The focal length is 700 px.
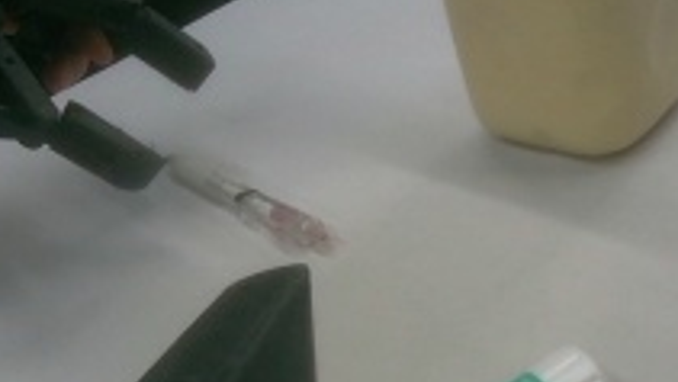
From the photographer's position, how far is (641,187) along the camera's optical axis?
0.26 m

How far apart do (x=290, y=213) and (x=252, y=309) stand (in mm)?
234

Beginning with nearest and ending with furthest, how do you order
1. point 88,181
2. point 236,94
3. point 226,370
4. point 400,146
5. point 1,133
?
point 226,370, point 1,133, point 400,146, point 88,181, point 236,94

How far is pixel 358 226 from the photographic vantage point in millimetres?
297

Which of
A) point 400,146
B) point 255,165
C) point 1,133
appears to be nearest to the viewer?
point 1,133

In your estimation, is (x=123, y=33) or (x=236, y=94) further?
(x=236, y=94)

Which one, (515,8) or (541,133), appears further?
(541,133)

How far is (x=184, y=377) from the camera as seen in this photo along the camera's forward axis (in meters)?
0.07

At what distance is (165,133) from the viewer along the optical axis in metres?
0.43

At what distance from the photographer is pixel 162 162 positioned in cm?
31.0

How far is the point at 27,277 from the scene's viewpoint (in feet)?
1.15

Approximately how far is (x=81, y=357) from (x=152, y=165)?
8.2 cm

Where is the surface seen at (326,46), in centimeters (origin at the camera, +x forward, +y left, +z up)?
(46.8, 0.6, 9.2)

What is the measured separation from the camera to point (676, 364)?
0.19 metres

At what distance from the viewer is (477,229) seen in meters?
0.27

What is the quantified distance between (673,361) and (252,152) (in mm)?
250

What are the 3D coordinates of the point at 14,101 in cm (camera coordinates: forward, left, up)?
(28.5, 11.7, 3.2)

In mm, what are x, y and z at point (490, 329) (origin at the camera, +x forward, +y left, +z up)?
(225, -50, -46)

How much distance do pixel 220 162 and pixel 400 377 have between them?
0.20 metres

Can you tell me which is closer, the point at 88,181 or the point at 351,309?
the point at 351,309

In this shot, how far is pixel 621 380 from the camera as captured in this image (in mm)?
190

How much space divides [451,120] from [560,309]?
145 mm

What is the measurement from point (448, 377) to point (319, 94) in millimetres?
232
